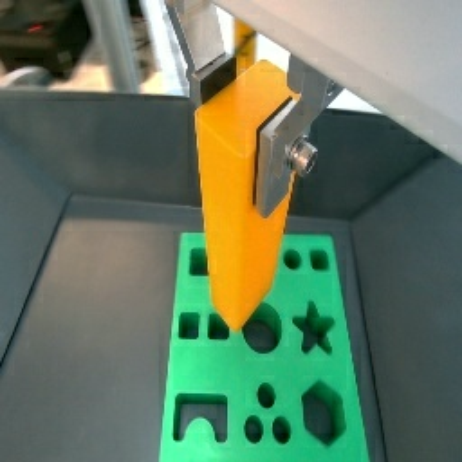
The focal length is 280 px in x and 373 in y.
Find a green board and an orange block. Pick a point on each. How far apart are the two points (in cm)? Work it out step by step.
Green board: at (282, 387), depth ≈ 33.4 cm
Orange block: at (242, 246), depth ≈ 15.5 cm
Offset in the image plane ≈ 14.5 cm
Depth offset = 33.4 - 15.5 = 17.9 cm
Distance = √(offset in the image plane² + depth offset²) = √(14.5² + 17.9²) = 23.0 cm
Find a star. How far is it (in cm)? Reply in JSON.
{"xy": [314, 327], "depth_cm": 38.8}
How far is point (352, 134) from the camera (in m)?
0.40
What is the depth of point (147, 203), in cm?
51.6
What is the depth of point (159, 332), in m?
0.41
